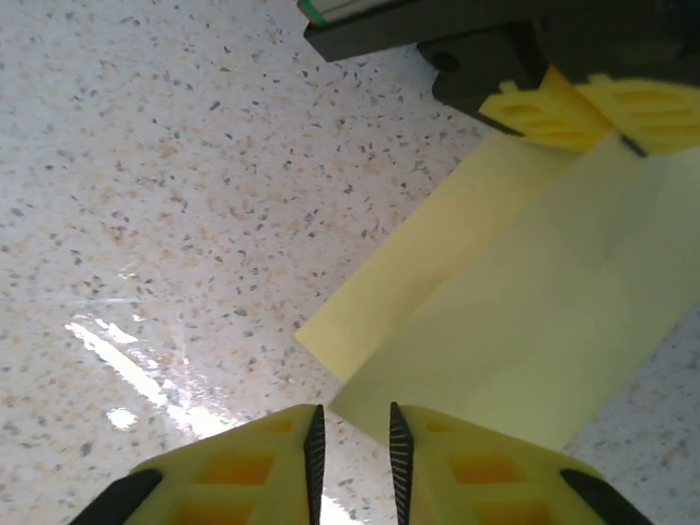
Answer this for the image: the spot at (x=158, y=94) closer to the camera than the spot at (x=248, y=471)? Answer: No
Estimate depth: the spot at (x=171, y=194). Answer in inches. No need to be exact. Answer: Around 6 inches
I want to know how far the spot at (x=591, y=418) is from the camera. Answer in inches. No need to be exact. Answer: Around 6 inches
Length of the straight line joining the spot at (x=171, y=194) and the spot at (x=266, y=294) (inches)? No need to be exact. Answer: Around 2 inches
